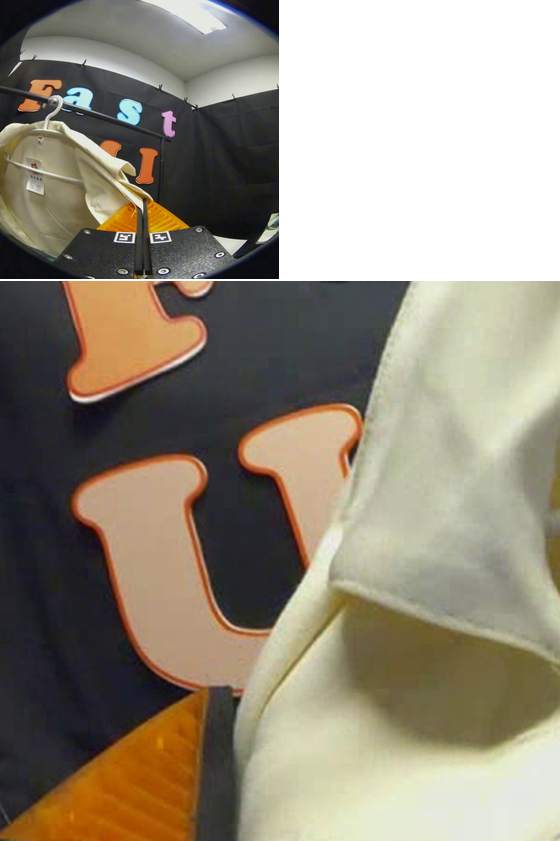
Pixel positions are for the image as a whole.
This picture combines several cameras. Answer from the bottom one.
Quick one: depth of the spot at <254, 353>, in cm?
Roughly 62.0 cm.
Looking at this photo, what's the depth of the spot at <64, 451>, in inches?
26.2 in or so.
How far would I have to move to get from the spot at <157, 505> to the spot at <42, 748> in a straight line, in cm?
Close to 36.4 cm.
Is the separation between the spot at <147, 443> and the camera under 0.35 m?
No
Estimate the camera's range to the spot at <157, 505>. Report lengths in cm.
The depth is 63.6 cm.
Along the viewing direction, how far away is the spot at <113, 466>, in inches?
About 25.6 in from the camera.
